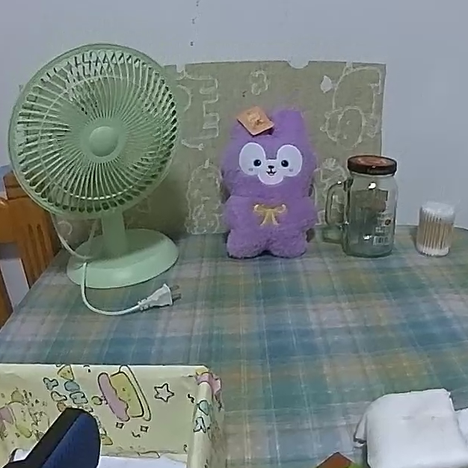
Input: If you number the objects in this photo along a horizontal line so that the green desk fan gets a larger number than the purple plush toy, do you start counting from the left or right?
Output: right
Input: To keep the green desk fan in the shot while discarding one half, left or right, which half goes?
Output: right
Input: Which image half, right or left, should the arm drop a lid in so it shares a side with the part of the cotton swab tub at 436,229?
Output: right
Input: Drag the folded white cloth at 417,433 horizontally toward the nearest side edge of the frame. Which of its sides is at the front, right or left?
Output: right
